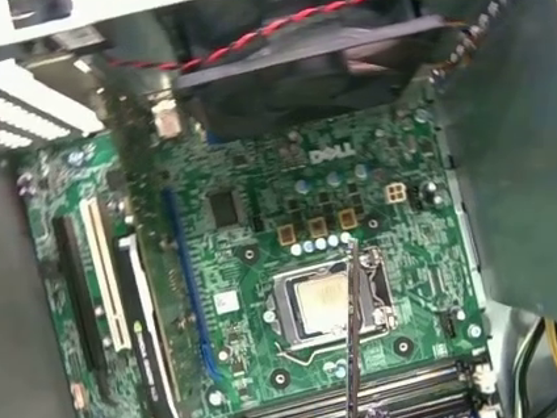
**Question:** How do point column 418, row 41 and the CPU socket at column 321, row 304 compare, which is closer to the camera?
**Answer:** Point column 418, row 41

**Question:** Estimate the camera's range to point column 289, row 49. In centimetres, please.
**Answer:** ~16.7 cm

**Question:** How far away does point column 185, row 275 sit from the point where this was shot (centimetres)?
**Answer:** ~29.6 cm

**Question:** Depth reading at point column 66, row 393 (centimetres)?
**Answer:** ~30.7 cm

